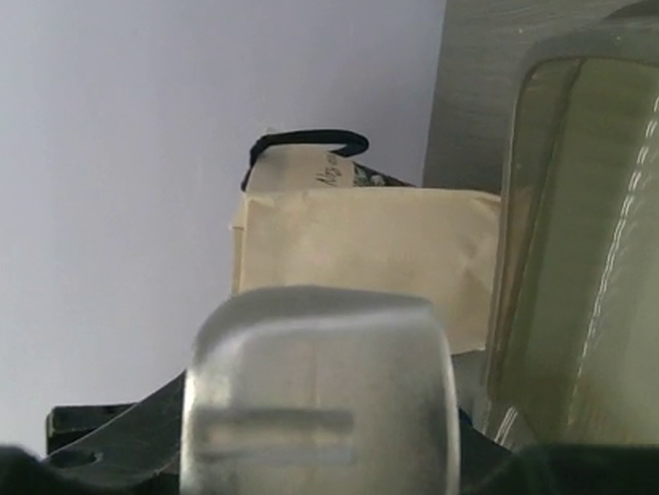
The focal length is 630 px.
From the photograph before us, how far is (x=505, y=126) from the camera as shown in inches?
24.93

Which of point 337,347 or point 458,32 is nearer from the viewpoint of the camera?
point 337,347

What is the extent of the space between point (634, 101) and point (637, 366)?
17.8cm

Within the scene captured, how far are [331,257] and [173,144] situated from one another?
15.28 inches

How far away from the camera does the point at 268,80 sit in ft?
2.75

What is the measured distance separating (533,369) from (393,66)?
1.686 feet

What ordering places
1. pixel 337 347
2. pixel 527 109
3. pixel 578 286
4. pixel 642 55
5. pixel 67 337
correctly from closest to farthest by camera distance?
pixel 337 347 < pixel 642 55 < pixel 527 109 < pixel 578 286 < pixel 67 337

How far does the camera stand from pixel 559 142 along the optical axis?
43.2 centimetres

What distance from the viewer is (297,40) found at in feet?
2.73

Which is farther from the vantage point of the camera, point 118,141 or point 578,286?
point 118,141

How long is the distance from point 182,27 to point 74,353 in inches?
19.06

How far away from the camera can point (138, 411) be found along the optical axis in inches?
3.61

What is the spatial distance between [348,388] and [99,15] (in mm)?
830

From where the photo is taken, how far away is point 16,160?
811 mm

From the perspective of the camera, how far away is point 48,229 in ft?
2.77

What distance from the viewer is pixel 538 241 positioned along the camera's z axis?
0.46 meters

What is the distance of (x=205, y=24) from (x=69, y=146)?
23.9 centimetres

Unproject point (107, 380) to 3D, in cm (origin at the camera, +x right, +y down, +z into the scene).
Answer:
(-33.3, 20.0, 92.0)

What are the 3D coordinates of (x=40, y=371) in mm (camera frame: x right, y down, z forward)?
(-423, 181, 895)

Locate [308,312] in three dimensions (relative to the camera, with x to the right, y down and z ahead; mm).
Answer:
(-2, 7, 68)

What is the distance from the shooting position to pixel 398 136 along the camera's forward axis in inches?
35.15

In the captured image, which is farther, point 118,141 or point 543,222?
point 118,141

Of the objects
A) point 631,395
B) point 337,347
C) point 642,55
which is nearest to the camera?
point 337,347
